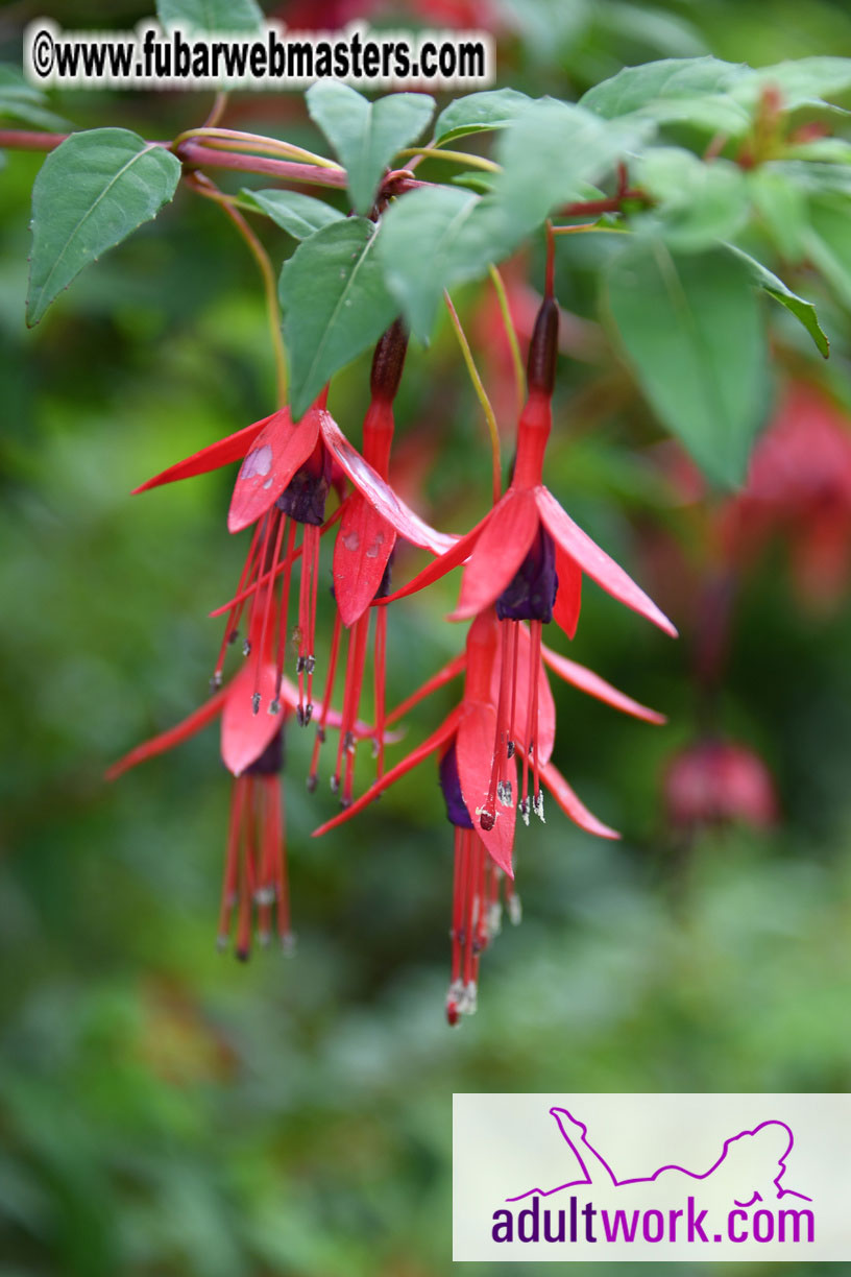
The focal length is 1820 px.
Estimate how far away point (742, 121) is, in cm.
17.5
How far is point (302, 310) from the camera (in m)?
0.177
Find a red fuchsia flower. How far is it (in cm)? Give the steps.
Pixel: (530, 570)
Edge pixels: (491, 826), (549, 294)
Apparent span = √((549 − 491)² + (826 − 294)²) = 535 px
Physical span ≈ 5.7 cm
Depth = focal length × physical span / apparent span = 1820 × 5.7 / 535 = 19.4 cm
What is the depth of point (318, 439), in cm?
19.7
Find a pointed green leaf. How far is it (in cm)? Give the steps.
Pixel: (695, 347)
Edge pixels: (653, 243), (743, 478)
Apparent span = √((743 − 653)² + (478 − 243)²) = 252 px
Physical span ≈ 2.3 cm
Depth = focal length × physical span / apparent span = 1820 × 2.3 / 252 = 16.6 cm
